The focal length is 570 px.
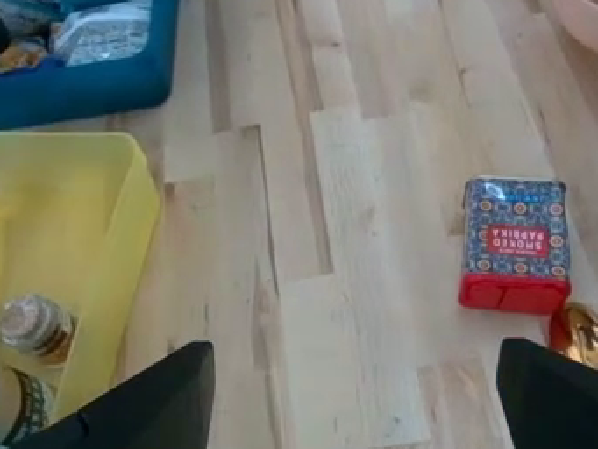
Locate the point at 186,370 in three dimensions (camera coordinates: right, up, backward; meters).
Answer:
(-0.018, -0.023, -0.089)

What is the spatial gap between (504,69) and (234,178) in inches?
9.74

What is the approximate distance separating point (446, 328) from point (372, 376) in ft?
0.199

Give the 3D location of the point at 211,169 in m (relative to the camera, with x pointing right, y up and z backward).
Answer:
(-0.075, 0.046, -0.490)

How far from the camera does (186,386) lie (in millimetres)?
87

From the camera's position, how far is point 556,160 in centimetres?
43.7

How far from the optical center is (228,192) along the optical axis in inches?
18.70

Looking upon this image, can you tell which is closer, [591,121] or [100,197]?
[591,121]

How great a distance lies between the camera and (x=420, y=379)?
0.372m

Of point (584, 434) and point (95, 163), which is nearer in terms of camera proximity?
point (584, 434)

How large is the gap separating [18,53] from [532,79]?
44.7 cm

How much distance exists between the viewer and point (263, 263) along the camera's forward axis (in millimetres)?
436

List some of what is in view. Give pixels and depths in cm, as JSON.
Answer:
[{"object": "gold spoon", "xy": [590, 335], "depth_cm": 35.7}]

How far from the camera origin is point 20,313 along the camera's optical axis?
1.246 feet

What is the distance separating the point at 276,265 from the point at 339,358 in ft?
0.289

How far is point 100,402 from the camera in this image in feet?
0.252

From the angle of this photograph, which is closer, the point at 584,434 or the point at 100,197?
the point at 584,434

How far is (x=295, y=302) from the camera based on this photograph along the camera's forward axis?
41.5 cm
